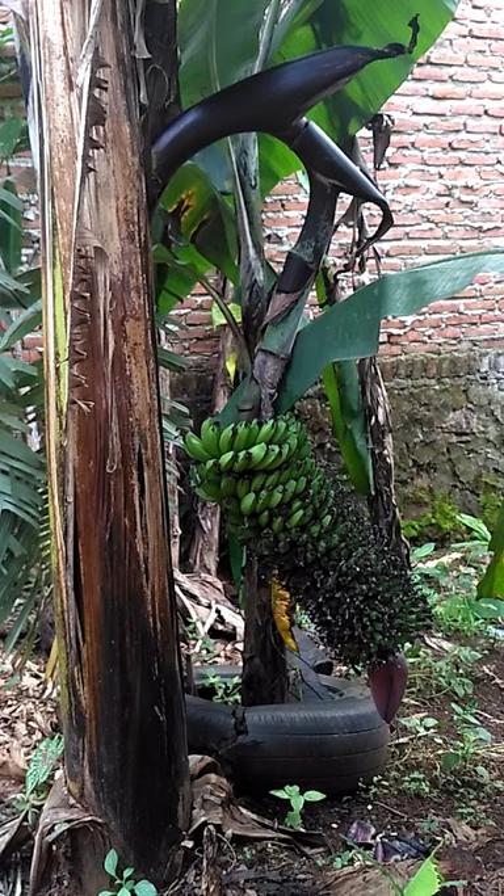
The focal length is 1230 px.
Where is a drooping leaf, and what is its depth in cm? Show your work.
Position in the image: (349, 421)
Edges: (336, 364), (364, 493)
Apparent size = sqrt((364 - 336)^2 + (493 - 364)^2) = 132 px
Physical size: about 37.8 cm
Depth = focal length * physical size / apparent size = 1230 * 37.8 / 132 = 352.2 cm
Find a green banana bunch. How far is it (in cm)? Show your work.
Position in the image: (264, 482)
Edges: (201, 427), (332, 542)
Apparent size = sqrt((332 - 201)^2 + (542 - 427)^2) = 174 px
Physical size: about 42.3 cm
Depth = focal length * physical size / apparent size = 1230 * 42.3 / 174 = 299.0 cm
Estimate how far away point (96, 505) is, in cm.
267.2
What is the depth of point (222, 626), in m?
4.982
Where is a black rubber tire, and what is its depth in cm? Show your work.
Position in the image: (294, 740)
Edges: (189, 737), (386, 743)
Apparent size = sqrt((386 - 189)^2 + (743 - 737)^2) = 197 px
Physical size: about 53.8 cm
Depth = focal length * physical size / apparent size = 1230 * 53.8 / 197 = 335.9 cm
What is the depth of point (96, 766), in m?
2.766
